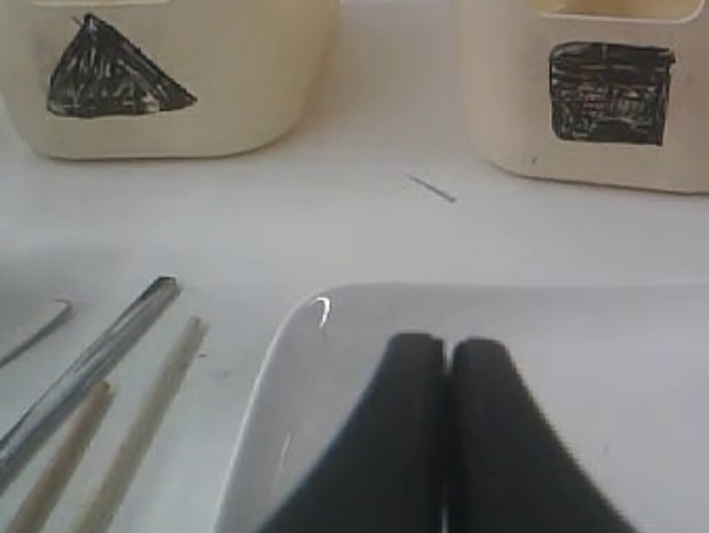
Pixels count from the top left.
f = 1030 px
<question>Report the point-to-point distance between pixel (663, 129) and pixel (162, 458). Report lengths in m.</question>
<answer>0.27 m</answer>
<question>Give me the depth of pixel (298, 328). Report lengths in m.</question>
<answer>0.43 m</answer>
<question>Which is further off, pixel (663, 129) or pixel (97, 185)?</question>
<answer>pixel (97, 185)</answer>
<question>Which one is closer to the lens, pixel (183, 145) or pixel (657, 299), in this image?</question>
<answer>pixel (657, 299)</answer>
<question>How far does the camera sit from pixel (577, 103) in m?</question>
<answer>0.49 m</answer>
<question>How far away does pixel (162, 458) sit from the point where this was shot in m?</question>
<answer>0.40 m</answer>
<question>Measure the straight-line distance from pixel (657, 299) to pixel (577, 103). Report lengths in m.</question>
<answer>0.11 m</answer>
